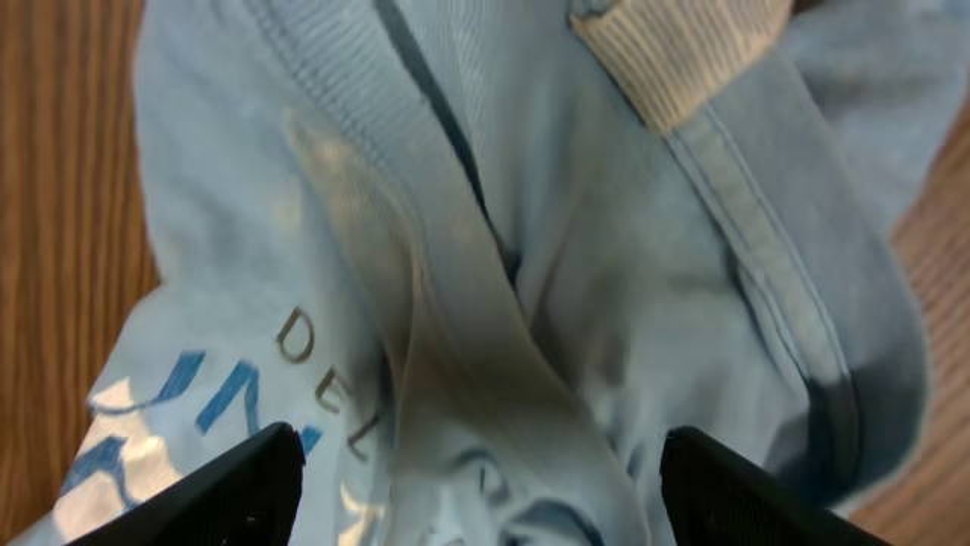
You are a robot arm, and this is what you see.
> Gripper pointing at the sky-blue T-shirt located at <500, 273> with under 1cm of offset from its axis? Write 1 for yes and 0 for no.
0
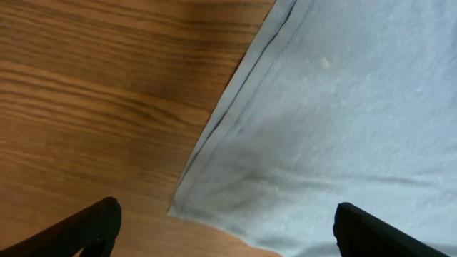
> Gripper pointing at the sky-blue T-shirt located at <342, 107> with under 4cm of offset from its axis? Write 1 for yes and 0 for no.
0
